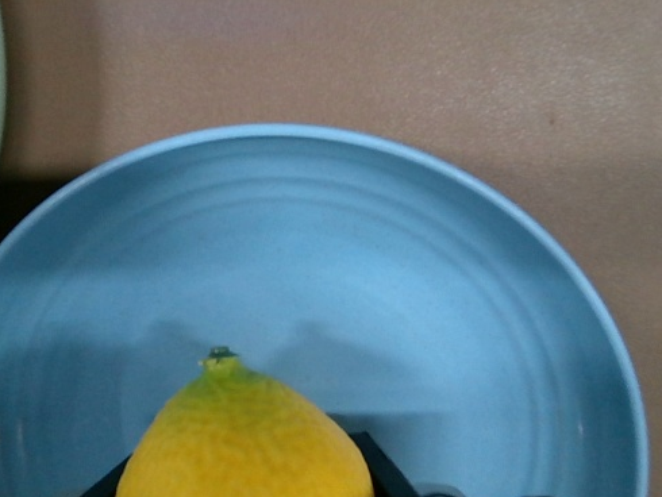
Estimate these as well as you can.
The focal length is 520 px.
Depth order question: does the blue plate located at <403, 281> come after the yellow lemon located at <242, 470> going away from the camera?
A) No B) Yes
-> B
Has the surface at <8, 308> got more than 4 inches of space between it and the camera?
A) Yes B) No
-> A
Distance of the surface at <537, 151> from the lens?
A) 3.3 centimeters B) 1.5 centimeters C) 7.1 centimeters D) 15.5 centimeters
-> D
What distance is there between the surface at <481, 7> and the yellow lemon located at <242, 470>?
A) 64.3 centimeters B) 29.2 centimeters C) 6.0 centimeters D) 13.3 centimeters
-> D
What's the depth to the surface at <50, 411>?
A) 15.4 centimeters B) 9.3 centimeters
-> A
